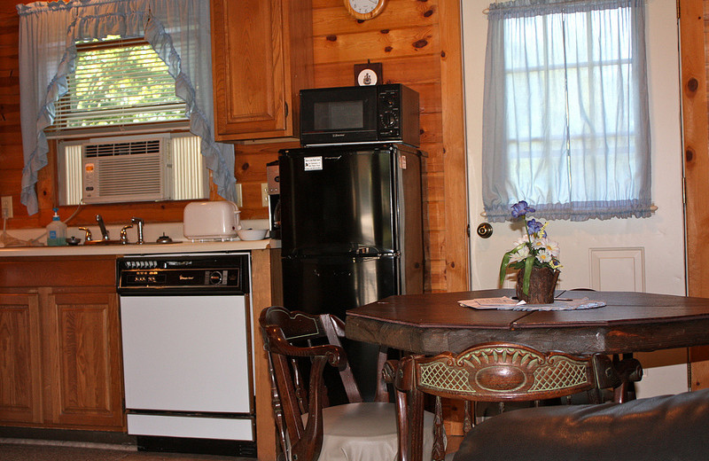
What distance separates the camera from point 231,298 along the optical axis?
128 inches

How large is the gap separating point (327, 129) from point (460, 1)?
0.94m

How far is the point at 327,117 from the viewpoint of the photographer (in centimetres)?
332

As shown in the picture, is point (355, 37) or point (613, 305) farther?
point (355, 37)

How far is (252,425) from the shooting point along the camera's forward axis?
323 centimetres

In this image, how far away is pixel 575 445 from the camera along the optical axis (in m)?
0.74

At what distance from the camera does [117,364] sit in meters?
3.45

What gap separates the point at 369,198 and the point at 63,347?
1.73m

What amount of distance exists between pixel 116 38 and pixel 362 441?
307 cm

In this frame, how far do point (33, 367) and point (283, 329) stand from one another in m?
1.99

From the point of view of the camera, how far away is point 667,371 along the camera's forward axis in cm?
322

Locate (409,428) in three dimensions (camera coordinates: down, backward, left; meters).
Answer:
(0.47, -1.67, -0.13)

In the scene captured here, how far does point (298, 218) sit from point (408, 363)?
1.74 m

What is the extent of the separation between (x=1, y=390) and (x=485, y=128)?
2788 mm

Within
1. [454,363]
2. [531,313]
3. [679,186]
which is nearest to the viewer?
[454,363]

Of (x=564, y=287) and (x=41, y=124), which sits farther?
(x=41, y=124)

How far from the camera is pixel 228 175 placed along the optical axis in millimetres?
3846

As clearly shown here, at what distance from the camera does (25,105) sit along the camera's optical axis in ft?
13.5

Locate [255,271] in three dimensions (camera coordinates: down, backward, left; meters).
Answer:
(0.19, -3.25, 0.45)

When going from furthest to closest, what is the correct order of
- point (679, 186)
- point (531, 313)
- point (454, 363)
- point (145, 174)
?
point (145, 174), point (679, 186), point (531, 313), point (454, 363)

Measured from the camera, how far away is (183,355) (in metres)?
3.31

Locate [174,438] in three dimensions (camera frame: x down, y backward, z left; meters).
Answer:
(0.98, -3.36, 0.85)

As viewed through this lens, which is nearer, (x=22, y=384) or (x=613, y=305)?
(x=613, y=305)
